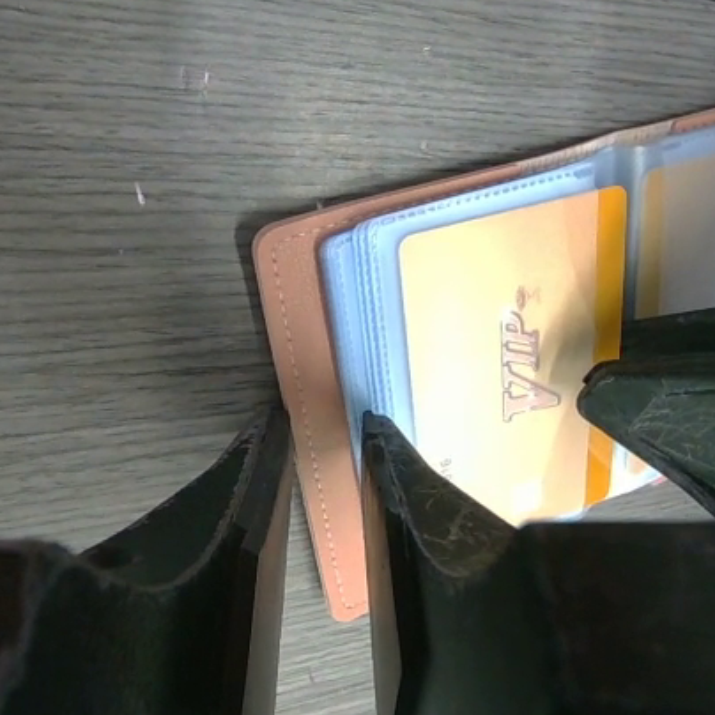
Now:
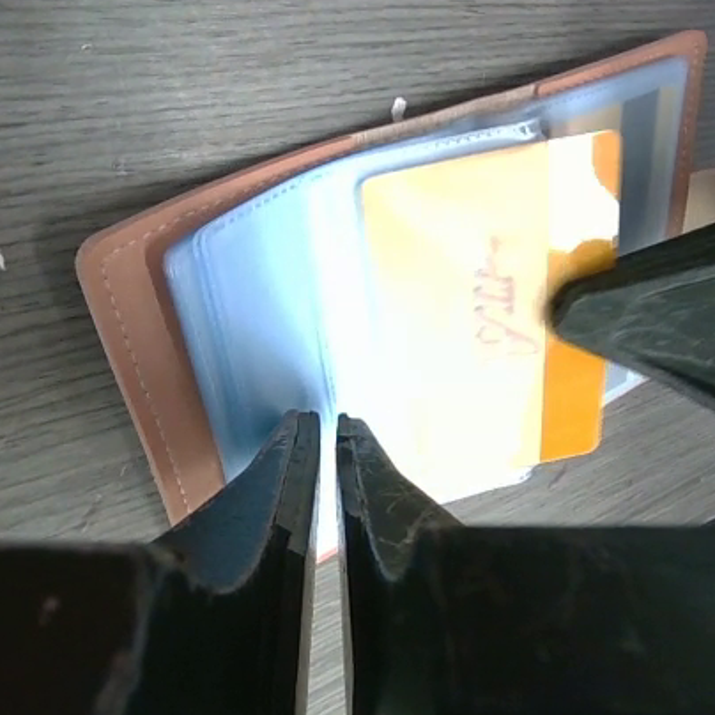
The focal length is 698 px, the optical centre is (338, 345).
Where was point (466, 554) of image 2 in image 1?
on the gripper
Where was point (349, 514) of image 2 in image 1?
on the gripper
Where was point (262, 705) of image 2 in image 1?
on the gripper
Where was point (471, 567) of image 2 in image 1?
on the gripper
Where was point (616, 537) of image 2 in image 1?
on the gripper
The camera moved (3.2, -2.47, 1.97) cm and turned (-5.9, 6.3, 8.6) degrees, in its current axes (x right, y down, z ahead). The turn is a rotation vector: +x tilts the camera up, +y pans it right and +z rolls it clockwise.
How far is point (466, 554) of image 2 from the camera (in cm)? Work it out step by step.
Match in image 1: it moves with the camera, so can't triangulate
Estimated depth: about 3.3 cm
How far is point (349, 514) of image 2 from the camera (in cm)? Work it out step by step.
Match in image 1: it moves with the camera, so can't triangulate
Estimated depth: about 8.9 cm
